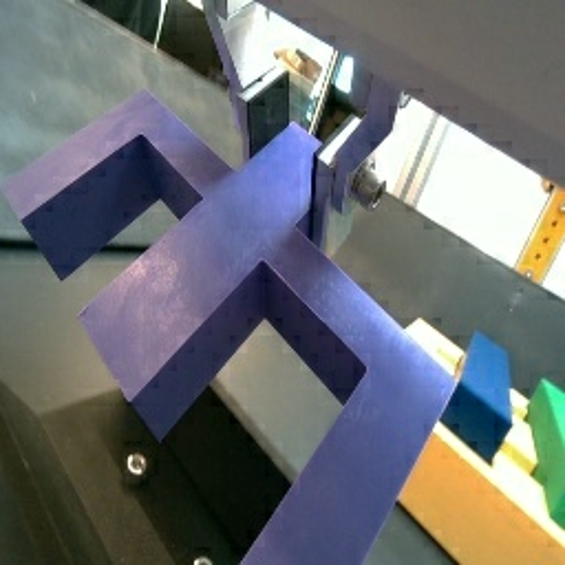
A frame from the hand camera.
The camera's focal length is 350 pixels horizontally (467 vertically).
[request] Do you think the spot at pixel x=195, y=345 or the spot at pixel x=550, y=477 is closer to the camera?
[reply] The spot at pixel x=195, y=345.
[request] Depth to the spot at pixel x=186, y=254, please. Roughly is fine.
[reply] 12 cm.
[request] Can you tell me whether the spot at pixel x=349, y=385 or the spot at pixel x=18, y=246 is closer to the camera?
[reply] The spot at pixel x=349, y=385.
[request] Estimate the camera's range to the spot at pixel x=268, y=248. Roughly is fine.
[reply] 12 cm.
